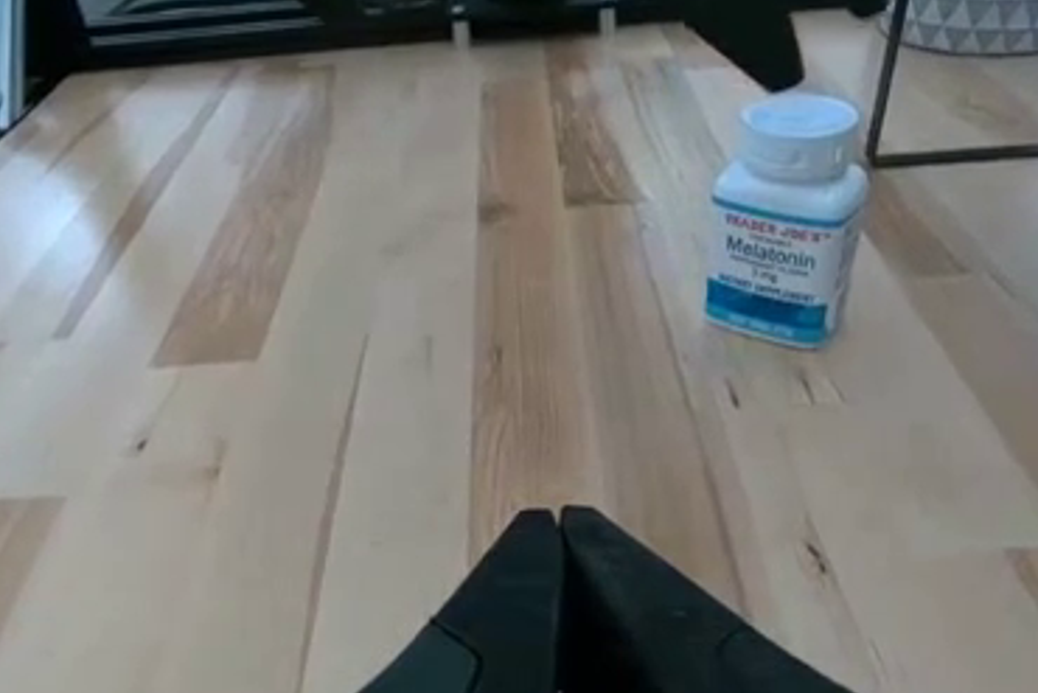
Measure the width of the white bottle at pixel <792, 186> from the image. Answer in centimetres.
about 5.1 centimetres
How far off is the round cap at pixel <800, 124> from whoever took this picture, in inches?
about 12.0 inches
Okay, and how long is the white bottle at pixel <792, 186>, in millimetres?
about 89 millimetres
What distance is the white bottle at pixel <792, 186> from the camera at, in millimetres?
about 310 millimetres
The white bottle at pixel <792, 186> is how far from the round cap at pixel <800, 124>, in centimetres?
about 2.0 centimetres
